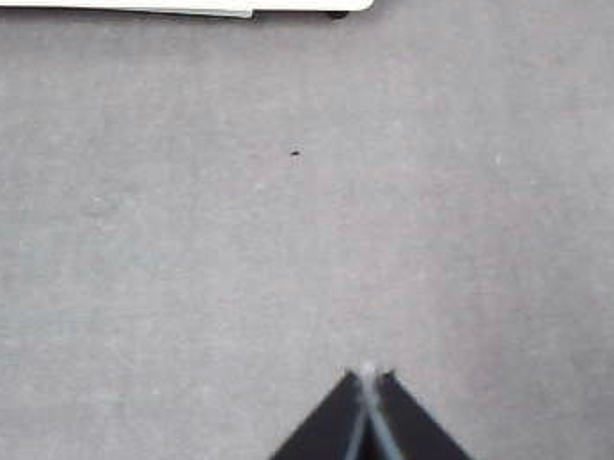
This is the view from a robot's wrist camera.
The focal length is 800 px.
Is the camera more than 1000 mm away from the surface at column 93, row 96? nope
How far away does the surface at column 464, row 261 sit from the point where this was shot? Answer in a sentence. I'd estimate 443 mm.
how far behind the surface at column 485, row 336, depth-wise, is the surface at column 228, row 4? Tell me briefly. 69 mm, approximately.
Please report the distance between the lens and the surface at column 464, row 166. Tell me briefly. About 475 mm from the camera.
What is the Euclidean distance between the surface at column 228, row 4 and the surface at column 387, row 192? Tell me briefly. Approximately 150 mm.
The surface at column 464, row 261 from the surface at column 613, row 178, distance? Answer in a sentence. My estimate is 114 mm.
